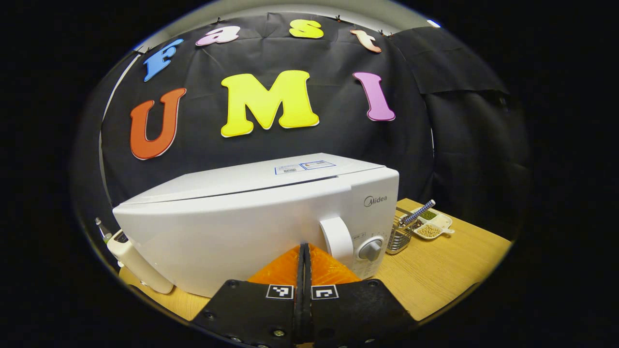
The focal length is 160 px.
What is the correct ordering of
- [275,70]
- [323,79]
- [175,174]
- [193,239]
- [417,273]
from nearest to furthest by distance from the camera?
[193,239]
[417,273]
[175,174]
[275,70]
[323,79]

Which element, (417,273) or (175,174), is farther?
(175,174)

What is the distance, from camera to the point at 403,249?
0.918 feet

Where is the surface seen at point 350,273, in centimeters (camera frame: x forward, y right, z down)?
(8.3, 2.9, 7.5)

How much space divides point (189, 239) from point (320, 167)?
0.598 feet

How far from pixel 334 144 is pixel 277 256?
477mm

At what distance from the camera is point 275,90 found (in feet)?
1.513

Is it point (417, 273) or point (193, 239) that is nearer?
point (193, 239)

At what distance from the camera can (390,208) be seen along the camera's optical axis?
0.508 ft

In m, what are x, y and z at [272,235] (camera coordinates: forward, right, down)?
(0.124, -0.031, 0.059)

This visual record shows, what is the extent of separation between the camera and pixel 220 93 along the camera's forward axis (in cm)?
40.0

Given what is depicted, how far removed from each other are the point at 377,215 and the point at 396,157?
1.865ft

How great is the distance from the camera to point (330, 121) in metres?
0.525

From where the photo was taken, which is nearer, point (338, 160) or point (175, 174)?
point (338, 160)

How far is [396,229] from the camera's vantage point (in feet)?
0.846

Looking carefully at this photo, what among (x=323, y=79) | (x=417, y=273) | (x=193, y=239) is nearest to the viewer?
(x=193, y=239)

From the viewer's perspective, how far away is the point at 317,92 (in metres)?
0.505

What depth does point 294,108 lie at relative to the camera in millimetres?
492

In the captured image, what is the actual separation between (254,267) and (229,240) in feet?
0.152

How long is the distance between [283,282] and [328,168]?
145mm

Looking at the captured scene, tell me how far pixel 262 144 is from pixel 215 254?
0.422m

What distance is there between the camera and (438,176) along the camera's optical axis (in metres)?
0.613

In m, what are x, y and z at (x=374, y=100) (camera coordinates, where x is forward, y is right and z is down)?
(0.546, 0.286, -0.371)
